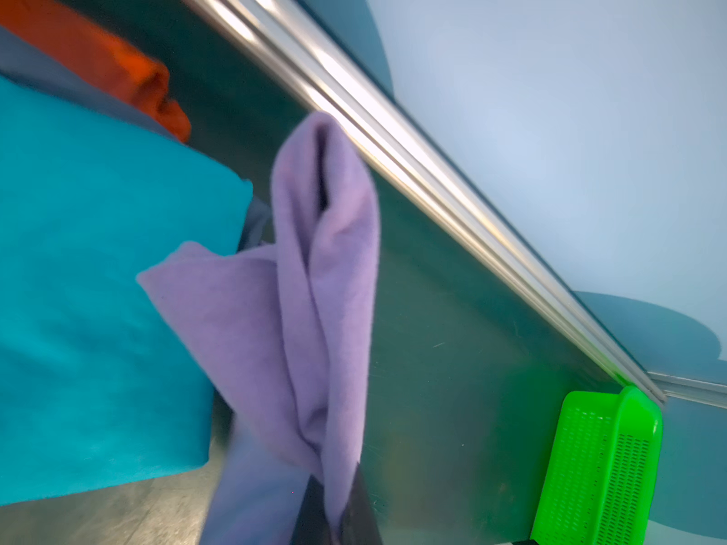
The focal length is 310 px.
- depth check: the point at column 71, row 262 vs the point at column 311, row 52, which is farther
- the point at column 311, row 52
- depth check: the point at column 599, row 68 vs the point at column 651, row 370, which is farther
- the point at column 651, row 370
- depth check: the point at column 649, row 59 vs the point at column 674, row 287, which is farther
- the point at column 674, row 287
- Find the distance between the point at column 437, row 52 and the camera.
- 223 mm
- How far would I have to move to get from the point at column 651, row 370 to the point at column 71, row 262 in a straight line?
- 966 mm
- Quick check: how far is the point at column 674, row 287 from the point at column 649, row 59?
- 329 mm
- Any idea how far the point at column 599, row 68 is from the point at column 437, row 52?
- 98 mm
